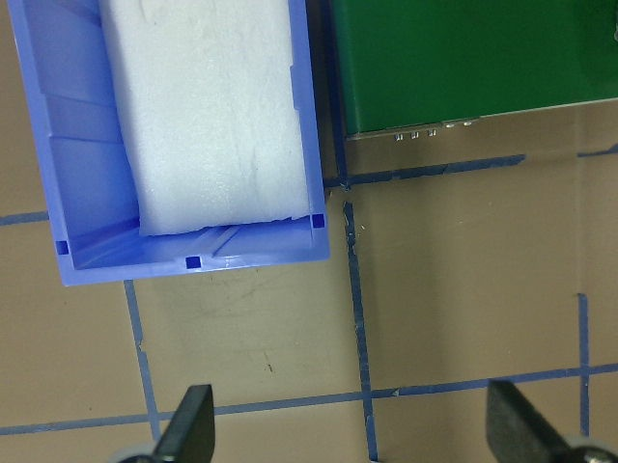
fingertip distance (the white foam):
0.327 metres
